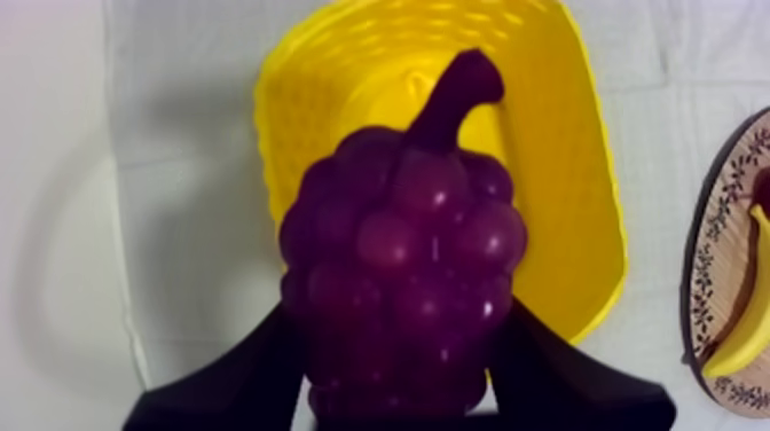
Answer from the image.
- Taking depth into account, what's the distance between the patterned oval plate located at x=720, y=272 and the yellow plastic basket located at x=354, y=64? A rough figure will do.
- 0.36 m
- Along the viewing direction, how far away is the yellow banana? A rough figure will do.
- 0.28 m
